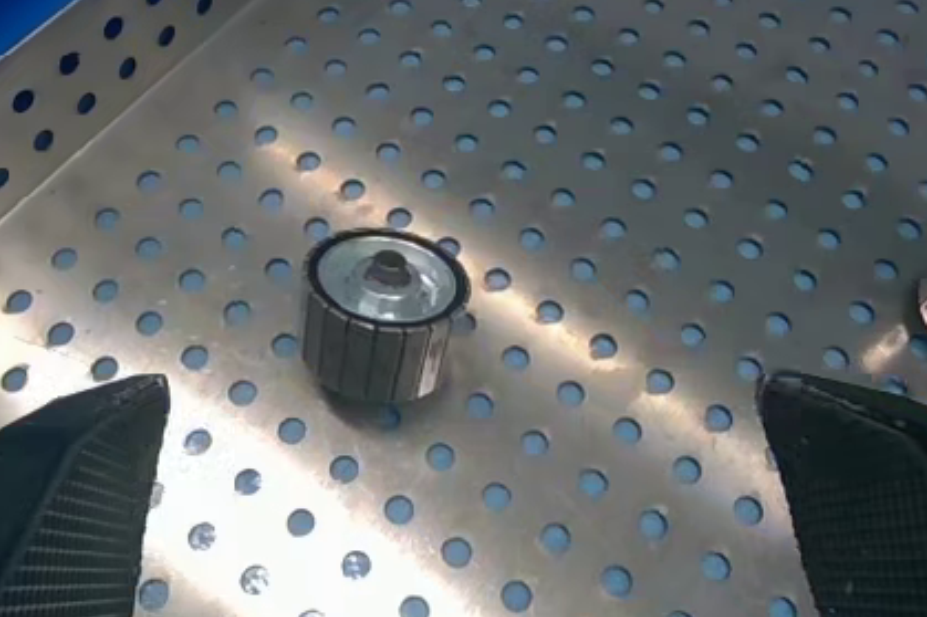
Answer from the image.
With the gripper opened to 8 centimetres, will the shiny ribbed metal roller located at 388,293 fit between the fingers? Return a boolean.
true
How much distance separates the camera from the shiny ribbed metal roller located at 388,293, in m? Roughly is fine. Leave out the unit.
0.20
